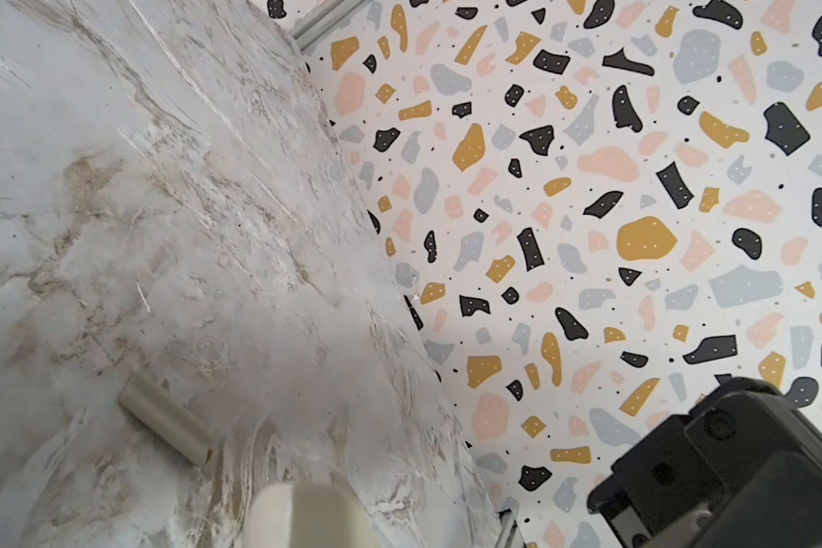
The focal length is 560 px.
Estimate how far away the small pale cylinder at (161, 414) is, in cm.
29.5
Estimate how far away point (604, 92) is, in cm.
72.9
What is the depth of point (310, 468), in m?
0.40
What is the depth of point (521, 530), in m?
0.77
